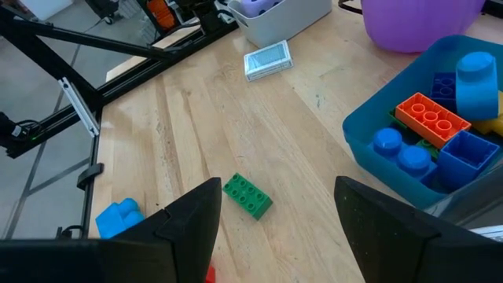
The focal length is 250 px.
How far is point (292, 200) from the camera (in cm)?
32.0
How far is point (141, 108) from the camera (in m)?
0.588
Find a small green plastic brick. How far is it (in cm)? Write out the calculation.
Location: (250, 197)
Edge pixels: (240, 204), (255, 186)
Size in pixels = √((255 - 240)² + (204 - 186)²) = 23 px
Real size ≈ 3.0 cm
Distance from the camera = focal length × real size / size in pixels = 250 × 3.0 / 23 = 32.6 cm
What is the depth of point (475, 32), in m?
0.366
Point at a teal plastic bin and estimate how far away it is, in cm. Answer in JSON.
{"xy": [438, 58], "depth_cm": 31.1}
